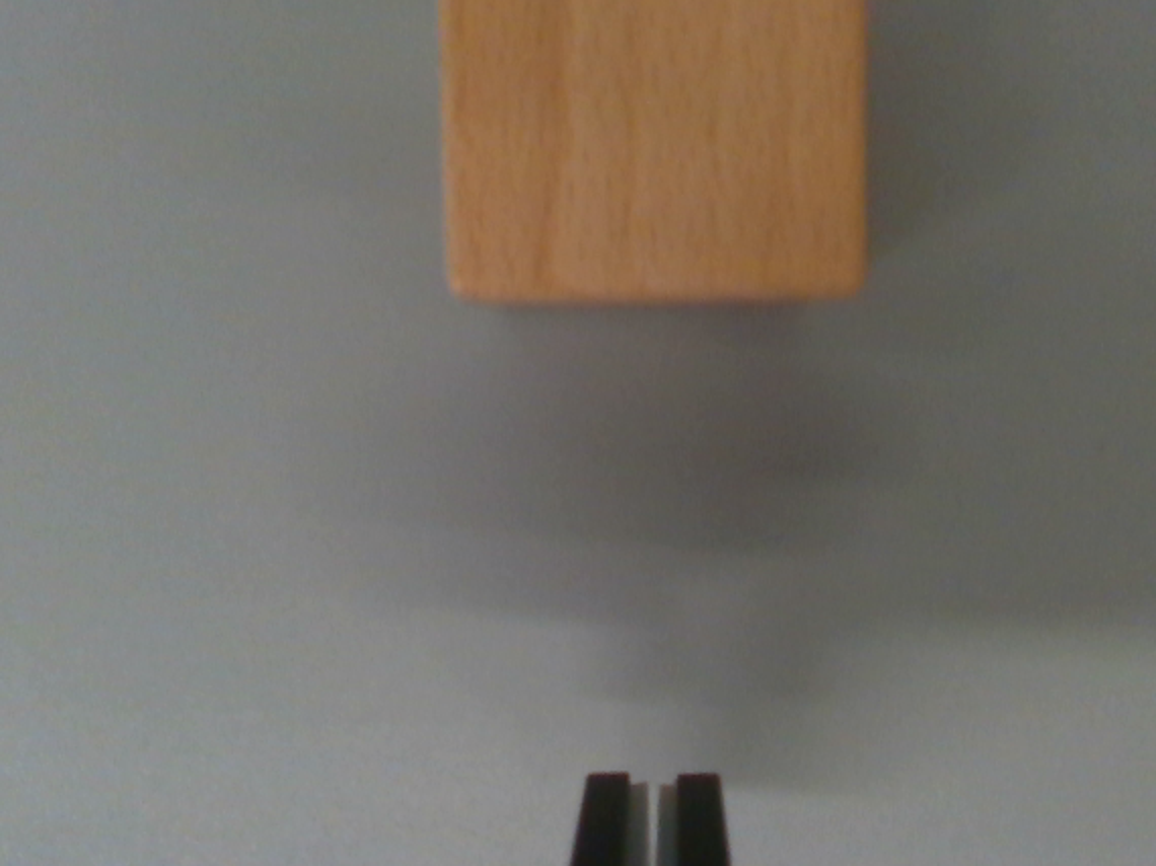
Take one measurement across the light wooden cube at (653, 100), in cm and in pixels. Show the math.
Actual size: about 4.3 cm
Edges: (441, 100), (864, 100)
Size in pixels = 864 - 441 = 423 px
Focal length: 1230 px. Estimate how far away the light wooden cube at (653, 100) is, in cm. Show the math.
Distance from the camera = focal length * actual size / size in pixels = 1230 * 4.3 / 423 = 12.5 cm
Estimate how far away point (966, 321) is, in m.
0.17
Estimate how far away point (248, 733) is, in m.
0.17
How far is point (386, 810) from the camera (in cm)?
17.3
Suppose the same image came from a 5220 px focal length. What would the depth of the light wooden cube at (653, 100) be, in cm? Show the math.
Distance from the camera = focal length * actual size / size in pixels = 5220 * 4.3 / 423 = 53.1 cm
